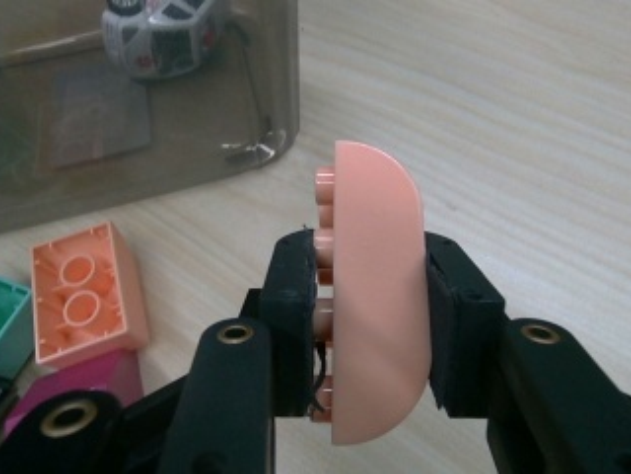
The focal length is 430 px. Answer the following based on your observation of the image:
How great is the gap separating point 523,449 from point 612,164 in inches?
7.23

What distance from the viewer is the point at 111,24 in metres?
0.19

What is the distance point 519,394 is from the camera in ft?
0.20

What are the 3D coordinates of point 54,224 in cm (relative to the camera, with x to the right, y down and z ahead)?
(-12.0, -0.6, 20.0)

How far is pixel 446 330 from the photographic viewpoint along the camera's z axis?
0.251 feet

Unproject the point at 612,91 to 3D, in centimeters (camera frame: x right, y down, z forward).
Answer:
(15.3, -7.5, 21.6)

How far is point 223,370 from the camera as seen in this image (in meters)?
0.06

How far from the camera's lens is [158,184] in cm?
19.9

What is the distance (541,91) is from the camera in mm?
219

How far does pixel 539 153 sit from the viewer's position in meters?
0.20

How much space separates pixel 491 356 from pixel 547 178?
150 millimetres

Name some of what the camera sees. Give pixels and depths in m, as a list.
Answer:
- salmon-pink rounded brick [377, 287]: 0.092 m
- toy car [158, 32]: 0.200 m

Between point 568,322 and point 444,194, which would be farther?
point 444,194

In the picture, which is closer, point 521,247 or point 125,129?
point 521,247

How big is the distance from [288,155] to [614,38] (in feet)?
0.64

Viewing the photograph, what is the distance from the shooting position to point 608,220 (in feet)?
0.60

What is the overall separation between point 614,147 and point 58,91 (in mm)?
288

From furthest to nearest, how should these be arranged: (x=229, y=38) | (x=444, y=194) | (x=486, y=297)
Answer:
(x=229, y=38) > (x=444, y=194) > (x=486, y=297)
